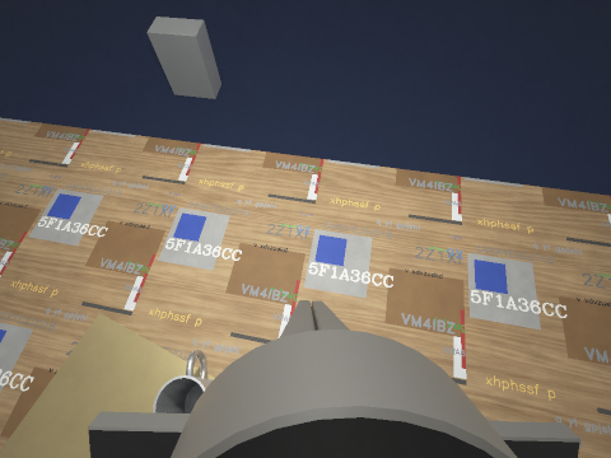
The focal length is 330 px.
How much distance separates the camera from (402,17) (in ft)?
7.061

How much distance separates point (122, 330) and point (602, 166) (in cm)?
204.5

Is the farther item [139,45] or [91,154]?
[139,45]

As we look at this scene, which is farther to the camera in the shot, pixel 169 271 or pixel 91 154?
pixel 91 154

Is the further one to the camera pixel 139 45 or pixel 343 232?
pixel 139 45

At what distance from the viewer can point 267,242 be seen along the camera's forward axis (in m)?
0.622

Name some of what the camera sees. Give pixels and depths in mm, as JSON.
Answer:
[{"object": "mug", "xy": [183, 391], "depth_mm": 481}]

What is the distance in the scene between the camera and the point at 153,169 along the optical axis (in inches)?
27.58

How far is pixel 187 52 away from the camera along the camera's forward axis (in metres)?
1.603

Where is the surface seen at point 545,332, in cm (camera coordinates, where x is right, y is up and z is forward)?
(37.9, -16.5, 54.9)

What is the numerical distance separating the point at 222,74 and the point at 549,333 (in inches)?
77.45

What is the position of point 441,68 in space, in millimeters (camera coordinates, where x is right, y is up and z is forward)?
(764, 914, 1934)

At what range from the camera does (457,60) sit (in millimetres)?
1960

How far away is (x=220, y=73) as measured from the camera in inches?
76.58

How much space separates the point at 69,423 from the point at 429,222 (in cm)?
68.3

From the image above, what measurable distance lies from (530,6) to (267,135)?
190.0 cm

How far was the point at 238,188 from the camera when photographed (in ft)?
2.220

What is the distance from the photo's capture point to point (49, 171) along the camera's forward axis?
27.63 inches
